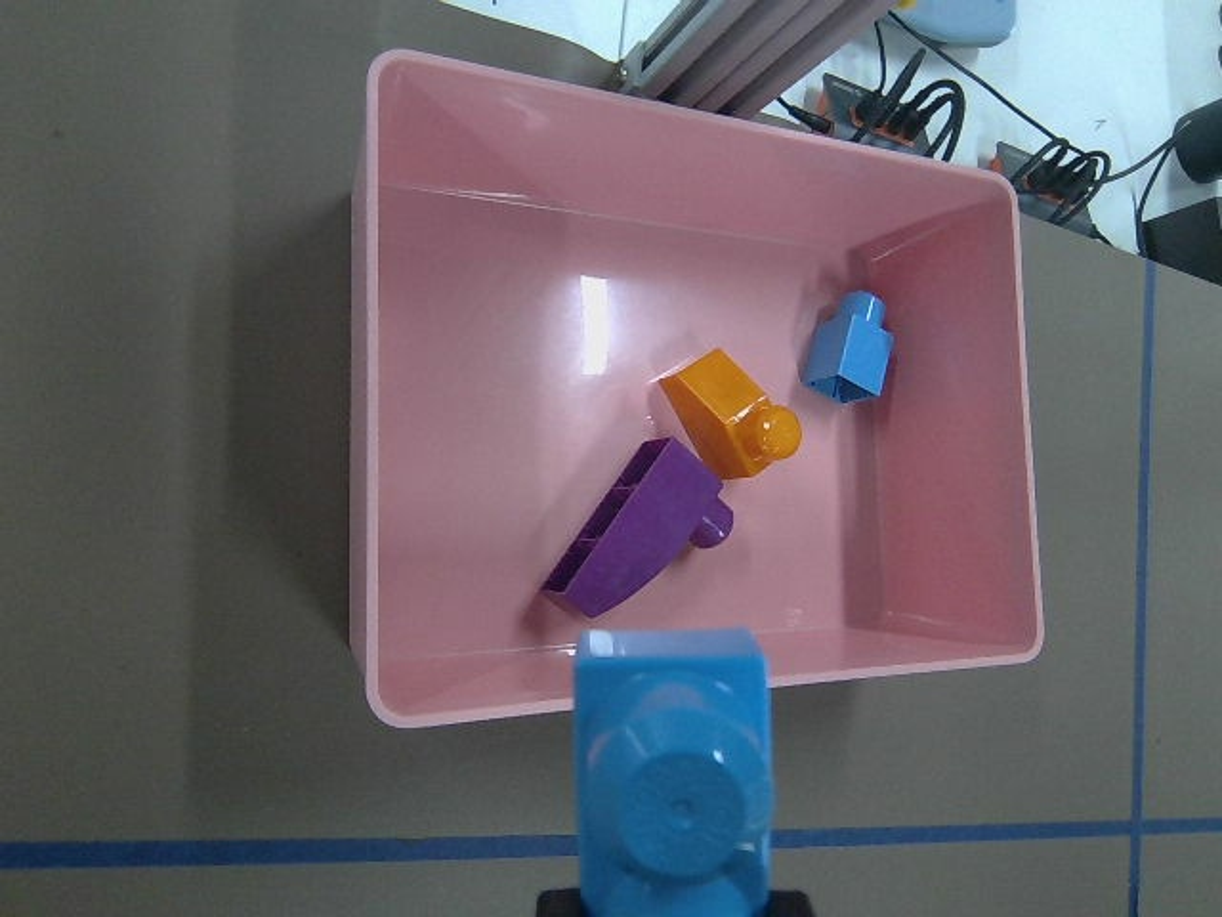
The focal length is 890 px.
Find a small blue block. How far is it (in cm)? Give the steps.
Position in the image: (673, 730)
Opposite edges: (577, 773), (770, 773)
Span in the image = 770 - 577 = 193 px
Actual span ≈ 3.2 cm
Distance = focal length · actual span / span in the image = 890 · 3.2 / 193 = 14.8 cm
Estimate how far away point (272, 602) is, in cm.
38.2
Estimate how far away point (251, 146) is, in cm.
39.7
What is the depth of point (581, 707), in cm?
15.6
